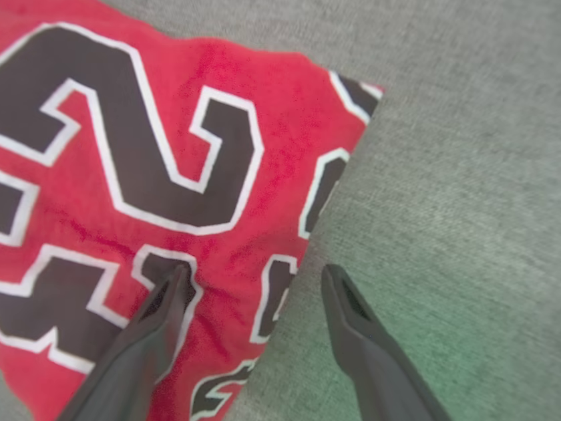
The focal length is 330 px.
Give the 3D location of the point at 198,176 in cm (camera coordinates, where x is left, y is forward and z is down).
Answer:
(2.4, 9.7, -1.0)

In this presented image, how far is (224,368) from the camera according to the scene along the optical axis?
98 mm

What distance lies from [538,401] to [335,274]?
0.072 metres

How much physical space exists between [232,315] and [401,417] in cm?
5.4

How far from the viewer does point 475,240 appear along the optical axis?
107 millimetres

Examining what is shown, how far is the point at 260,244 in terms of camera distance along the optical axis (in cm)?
9.8

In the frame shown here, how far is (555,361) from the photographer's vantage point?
0.326 feet

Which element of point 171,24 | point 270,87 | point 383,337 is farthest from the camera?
point 171,24

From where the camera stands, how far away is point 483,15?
0.118m

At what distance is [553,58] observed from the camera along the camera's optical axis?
0.367ft

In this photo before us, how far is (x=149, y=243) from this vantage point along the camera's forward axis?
0.094m

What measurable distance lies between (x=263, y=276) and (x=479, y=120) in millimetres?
84

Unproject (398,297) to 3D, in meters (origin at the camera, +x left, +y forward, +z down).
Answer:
(-0.038, 0.109, 0.028)

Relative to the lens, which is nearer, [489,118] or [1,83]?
[1,83]

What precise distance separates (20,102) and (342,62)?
0.102m

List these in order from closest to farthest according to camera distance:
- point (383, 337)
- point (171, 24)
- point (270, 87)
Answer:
1. point (383, 337)
2. point (270, 87)
3. point (171, 24)

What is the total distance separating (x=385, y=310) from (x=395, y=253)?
1.9 centimetres

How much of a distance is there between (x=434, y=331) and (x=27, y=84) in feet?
0.463

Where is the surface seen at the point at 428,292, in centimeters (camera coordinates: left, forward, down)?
(-4.7, 10.8, 2.6)

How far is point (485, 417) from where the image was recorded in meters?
0.101

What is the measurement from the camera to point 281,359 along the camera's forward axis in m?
0.114
